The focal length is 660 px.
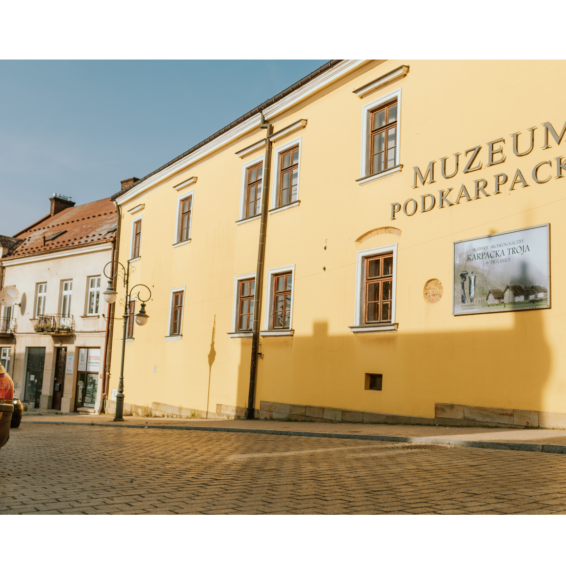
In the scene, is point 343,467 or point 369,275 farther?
point 369,275

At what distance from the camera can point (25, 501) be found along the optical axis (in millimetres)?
5769

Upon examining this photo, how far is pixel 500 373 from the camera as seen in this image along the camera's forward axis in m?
12.0

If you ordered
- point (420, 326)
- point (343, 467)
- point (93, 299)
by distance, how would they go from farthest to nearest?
point (93, 299) → point (420, 326) → point (343, 467)

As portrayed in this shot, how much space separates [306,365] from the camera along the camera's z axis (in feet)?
56.3

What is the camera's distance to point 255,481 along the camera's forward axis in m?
6.88

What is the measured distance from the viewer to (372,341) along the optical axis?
15088 millimetres

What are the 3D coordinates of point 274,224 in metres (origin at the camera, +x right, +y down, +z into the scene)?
(-0.25, -1.72, 19.30)

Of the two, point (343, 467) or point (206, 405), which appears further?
point (206, 405)

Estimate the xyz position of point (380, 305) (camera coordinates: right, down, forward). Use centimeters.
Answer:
(226, 52, 1516)

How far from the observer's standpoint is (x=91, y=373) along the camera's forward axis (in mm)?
30678

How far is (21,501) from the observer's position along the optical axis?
5.75m

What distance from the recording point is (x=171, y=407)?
2378 centimetres

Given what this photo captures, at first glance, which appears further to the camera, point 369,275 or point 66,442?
point 369,275

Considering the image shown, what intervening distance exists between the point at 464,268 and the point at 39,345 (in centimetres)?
2700

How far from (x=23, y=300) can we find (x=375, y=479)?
3318 centimetres

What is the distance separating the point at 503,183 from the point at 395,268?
3248 mm

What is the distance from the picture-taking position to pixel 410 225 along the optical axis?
14368 mm

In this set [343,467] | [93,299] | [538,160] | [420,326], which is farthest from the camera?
[93,299]

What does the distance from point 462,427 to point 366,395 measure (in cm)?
311

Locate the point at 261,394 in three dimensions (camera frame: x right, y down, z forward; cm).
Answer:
(-62, 321, 1892)

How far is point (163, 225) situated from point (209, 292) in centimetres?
528

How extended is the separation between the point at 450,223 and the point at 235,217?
9467 mm
